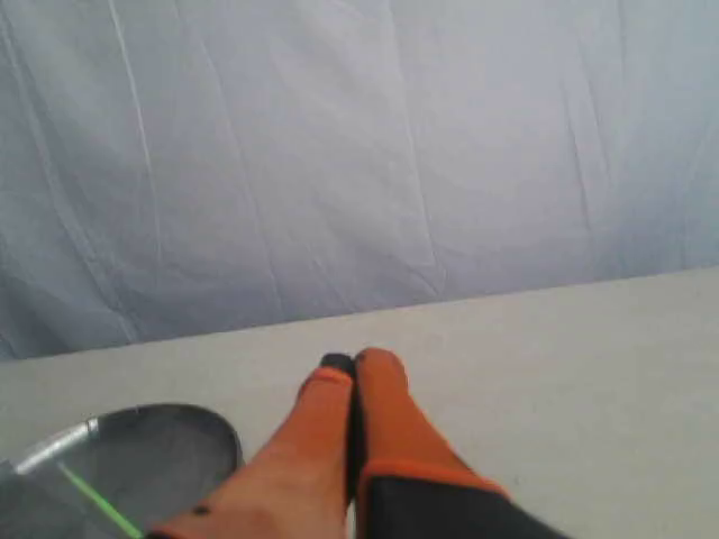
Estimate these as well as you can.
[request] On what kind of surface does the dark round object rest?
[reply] A pale, flat tabletop
[request] Given 50 cm, is the spot at pixel (307,66) nearer the camera than that? (yes/no)
[reply] No
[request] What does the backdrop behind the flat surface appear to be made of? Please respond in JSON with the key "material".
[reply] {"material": "fabric"}
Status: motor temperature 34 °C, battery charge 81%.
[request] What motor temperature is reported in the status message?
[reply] 34 °C
[request] Can you tell if the spot at pixel (642,500) is closer to the camera than the stick at (99,503)? (yes/no)
[reply] Yes
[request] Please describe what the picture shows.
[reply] The picture shows orange and black gripper fingers in front of a pale flat surface, with a dark round object and a thin green item at the lower left and a greyish hanging sheet in the background.
[request] Depth to the plate at (170,455), please.
[reply] 51.7 cm
[request] Work out how far the spot at pixel (166,490) is from the camera's viewpoint.
[reply] 47.3 cm
